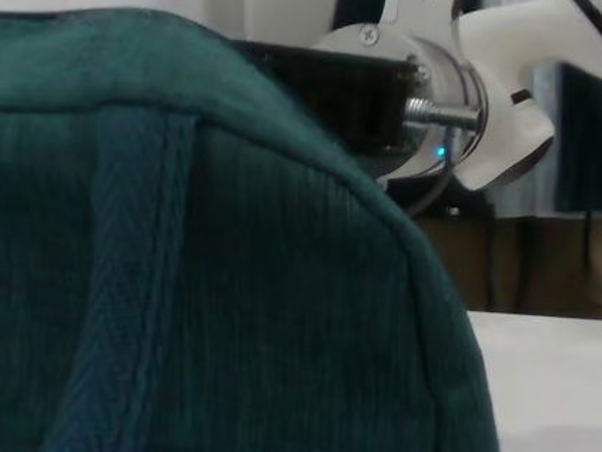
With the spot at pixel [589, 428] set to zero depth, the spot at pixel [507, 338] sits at eight inches.
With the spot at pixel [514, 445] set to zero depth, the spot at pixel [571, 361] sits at seven inches.
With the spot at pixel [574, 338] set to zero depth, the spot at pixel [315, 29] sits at thirty-four inches.
